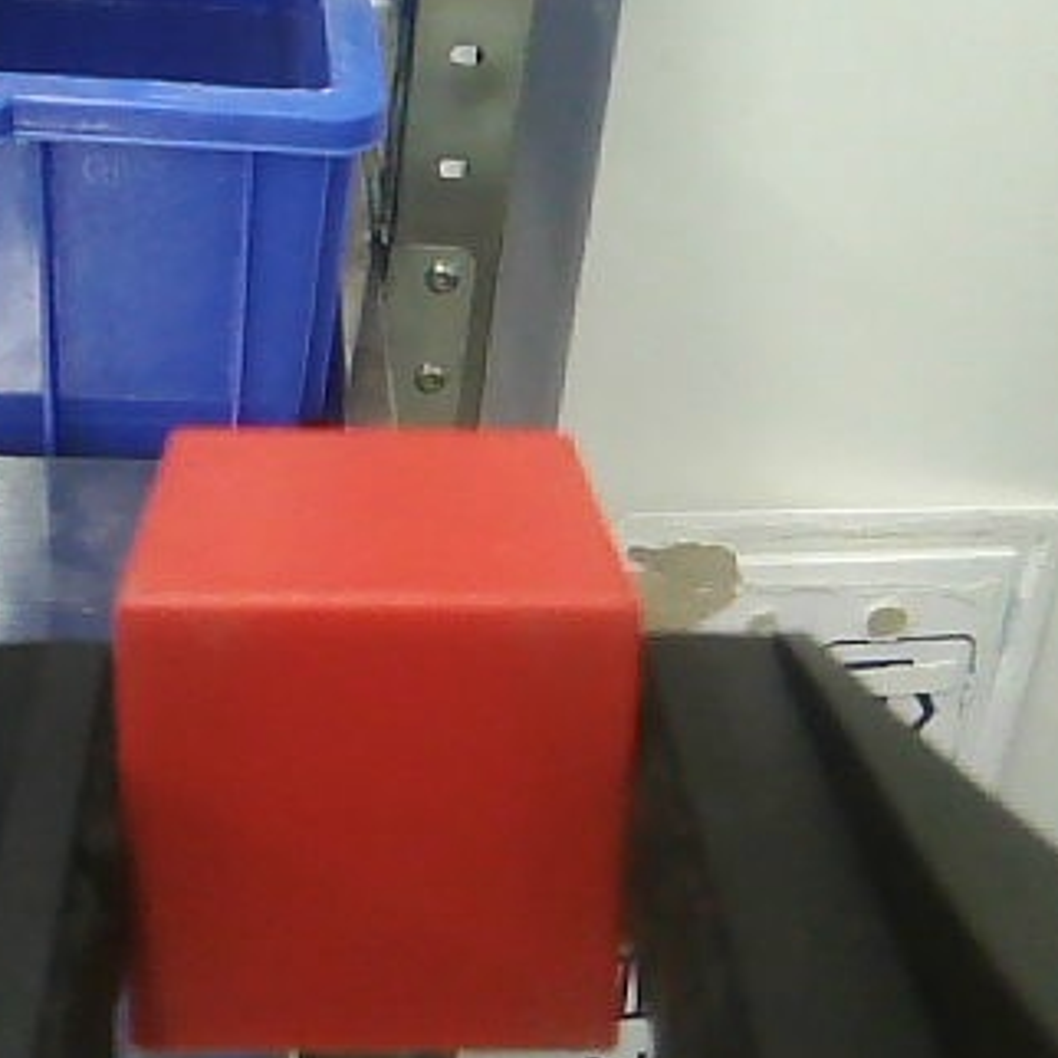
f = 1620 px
- the red block seen at (382, 625)_width: 3.3cm
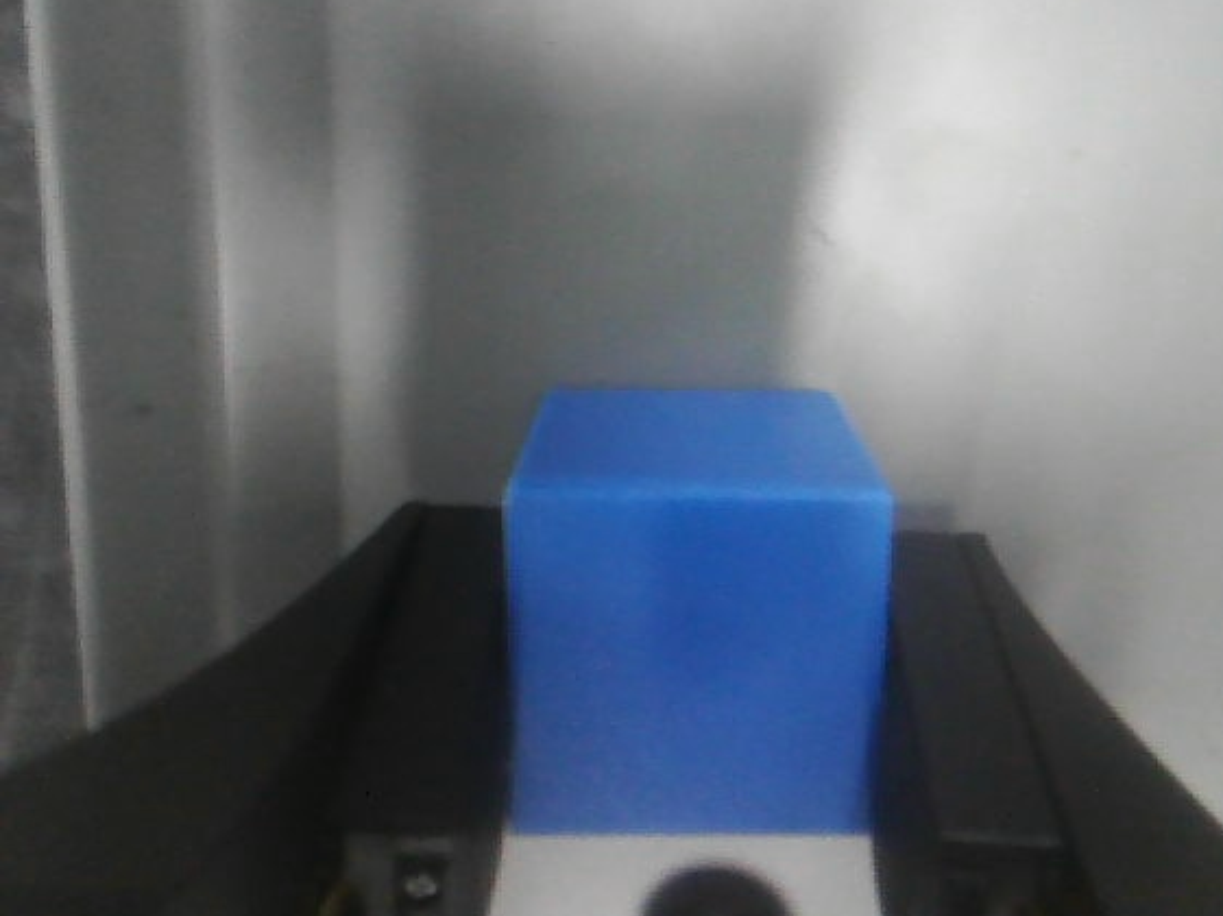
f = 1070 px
- the blue block seen at (700, 533)_width: 3.4cm
